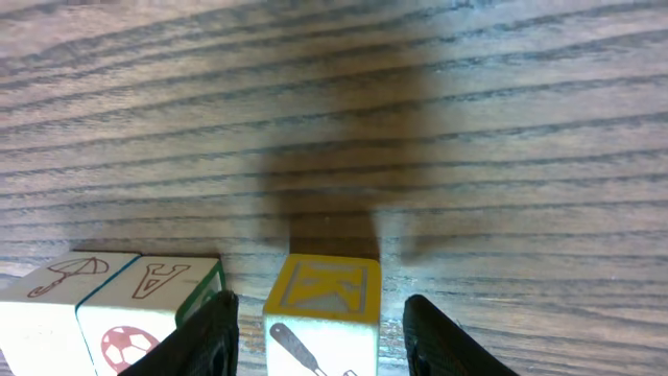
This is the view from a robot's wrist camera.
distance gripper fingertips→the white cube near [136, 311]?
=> 5.4 centimeters.
